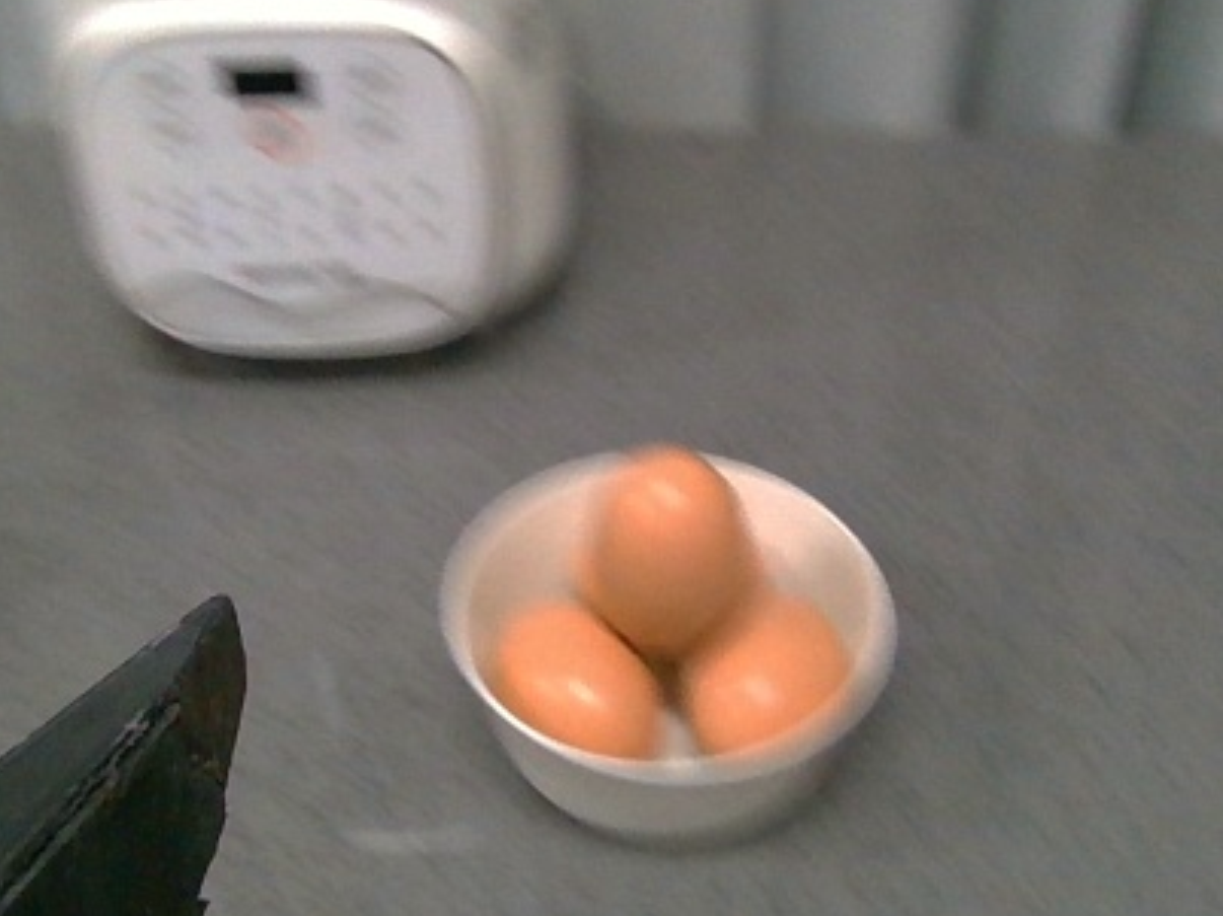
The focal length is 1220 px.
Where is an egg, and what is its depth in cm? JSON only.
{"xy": [567, 677], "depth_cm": 31.2}
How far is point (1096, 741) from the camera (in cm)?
34.4
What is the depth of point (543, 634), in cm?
32.5
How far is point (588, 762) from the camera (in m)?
0.29
